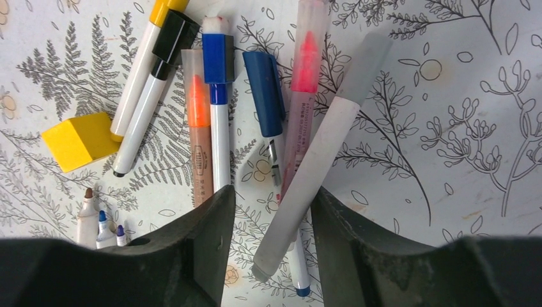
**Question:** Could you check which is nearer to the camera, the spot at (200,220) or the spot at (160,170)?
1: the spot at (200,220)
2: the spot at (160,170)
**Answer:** 1

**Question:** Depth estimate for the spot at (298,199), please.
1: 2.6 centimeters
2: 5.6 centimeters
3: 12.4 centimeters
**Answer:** 3

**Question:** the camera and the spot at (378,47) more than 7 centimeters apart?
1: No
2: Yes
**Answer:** 2

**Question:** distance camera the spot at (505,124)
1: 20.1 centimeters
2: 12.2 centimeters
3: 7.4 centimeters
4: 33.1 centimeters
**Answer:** 2

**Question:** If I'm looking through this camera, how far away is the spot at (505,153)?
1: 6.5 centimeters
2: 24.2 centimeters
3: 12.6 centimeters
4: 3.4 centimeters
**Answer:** 3

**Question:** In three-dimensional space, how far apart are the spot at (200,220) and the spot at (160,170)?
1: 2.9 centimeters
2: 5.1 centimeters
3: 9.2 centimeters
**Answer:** 3

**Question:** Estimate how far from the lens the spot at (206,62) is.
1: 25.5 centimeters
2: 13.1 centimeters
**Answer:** 2

